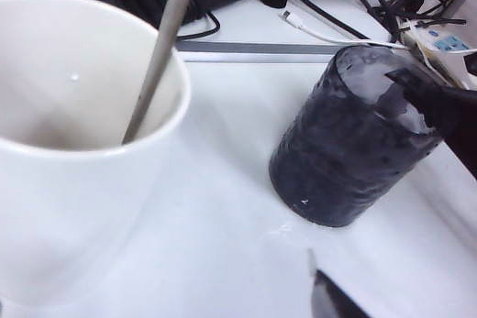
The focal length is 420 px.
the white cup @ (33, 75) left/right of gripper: Left.
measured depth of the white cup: 18 cm.
